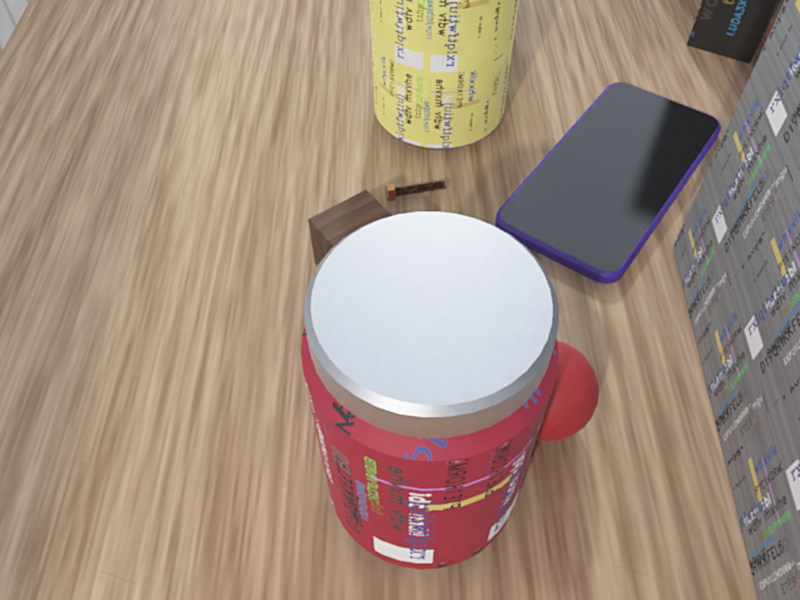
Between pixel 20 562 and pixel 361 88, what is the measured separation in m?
0.302

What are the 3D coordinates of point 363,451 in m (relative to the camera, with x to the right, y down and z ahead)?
(-0.010, 0.040, 0.186)

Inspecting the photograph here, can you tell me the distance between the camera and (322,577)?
25.6 cm

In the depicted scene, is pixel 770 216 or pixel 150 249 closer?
pixel 770 216

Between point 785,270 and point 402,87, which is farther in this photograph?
point 402,87

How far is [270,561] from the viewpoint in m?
0.259

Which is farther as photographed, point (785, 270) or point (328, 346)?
point (785, 270)

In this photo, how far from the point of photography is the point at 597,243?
1.117 ft

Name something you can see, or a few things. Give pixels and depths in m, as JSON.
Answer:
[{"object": "jar", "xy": [428, 381], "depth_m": 0.170}, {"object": "bolt", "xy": [412, 189], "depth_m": 0.368}]

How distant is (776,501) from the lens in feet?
0.785

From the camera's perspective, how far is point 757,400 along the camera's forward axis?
0.255 m

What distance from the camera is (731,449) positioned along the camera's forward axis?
0.903ft

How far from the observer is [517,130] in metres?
0.403

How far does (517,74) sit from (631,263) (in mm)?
157

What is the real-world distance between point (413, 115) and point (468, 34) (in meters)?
0.055

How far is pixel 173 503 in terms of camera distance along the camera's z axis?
0.895 feet

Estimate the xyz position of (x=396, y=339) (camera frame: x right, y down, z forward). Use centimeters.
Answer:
(-0.1, 1.0, 17.7)

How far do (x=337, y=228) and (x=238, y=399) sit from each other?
0.085 m
